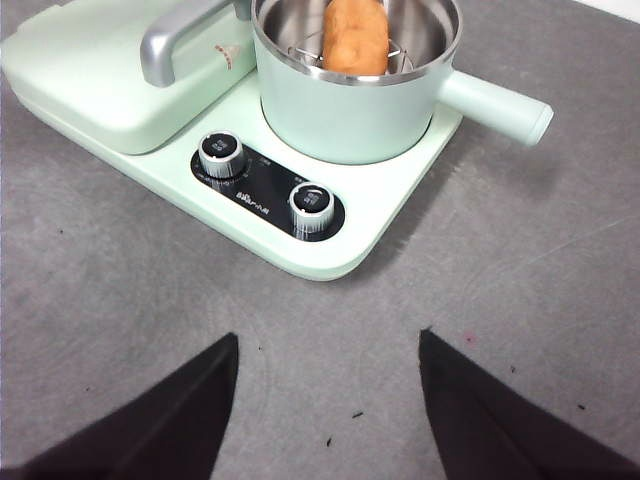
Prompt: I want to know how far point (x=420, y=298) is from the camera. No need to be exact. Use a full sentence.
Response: The distance between the lens and point (x=420, y=298) is 371 millimeters.

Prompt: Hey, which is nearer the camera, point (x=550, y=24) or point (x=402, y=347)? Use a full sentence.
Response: Of point (x=550, y=24) and point (x=402, y=347), the one in front from the camera's view is point (x=402, y=347).

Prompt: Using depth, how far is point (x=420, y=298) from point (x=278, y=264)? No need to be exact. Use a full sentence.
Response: In the real scene, point (x=420, y=298) and point (x=278, y=264) are separated by 122 millimeters, point to point.

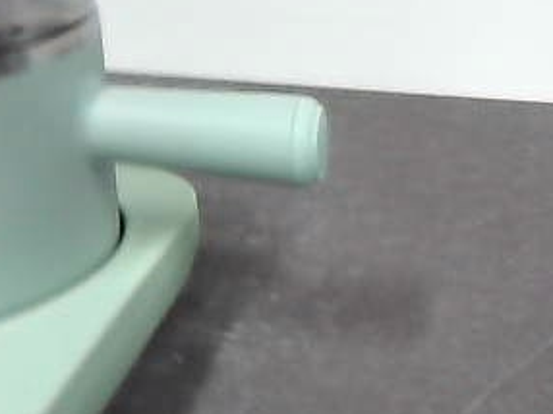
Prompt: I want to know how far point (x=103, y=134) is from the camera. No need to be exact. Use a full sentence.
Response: The distance between the lens and point (x=103, y=134) is 319 millimeters.

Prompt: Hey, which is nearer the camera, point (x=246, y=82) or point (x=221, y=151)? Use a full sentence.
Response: Of point (x=246, y=82) and point (x=221, y=151), the one in front from the camera's view is point (x=221, y=151).

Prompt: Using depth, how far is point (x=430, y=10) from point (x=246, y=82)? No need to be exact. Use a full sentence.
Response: In the real scene, point (x=430, y=10) and point (x=246, y=82) are separated by 165 millimeters, point to point.

